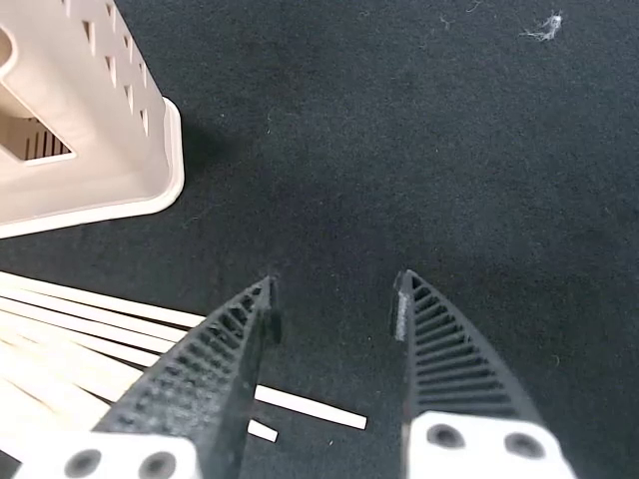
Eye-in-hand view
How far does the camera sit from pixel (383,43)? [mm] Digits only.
260
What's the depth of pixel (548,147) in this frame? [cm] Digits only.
22.8
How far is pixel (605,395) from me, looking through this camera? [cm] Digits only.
18.6
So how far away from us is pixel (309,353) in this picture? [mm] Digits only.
201
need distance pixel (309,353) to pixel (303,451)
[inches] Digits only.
1.5
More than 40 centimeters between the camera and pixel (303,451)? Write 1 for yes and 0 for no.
0
